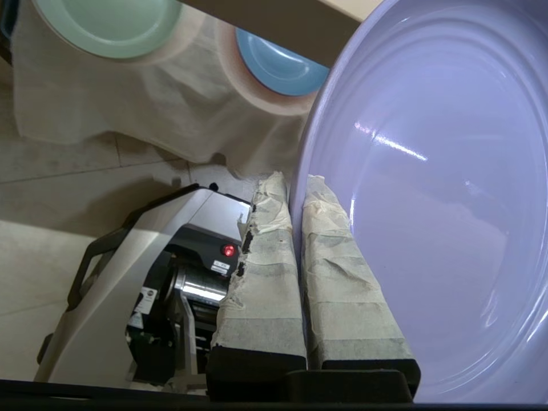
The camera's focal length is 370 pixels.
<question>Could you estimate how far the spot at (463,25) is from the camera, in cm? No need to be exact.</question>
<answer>16 centimeters.</answer>
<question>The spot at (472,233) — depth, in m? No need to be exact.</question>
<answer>0.18 meters.</answer>
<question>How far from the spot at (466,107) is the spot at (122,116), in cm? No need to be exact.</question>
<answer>56 centimeters.</answer>
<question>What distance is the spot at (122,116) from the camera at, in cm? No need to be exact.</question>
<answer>61 centimeters.</answer>
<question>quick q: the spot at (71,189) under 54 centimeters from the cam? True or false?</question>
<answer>False.</answer>
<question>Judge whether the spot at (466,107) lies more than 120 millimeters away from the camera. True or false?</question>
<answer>True.</answer>
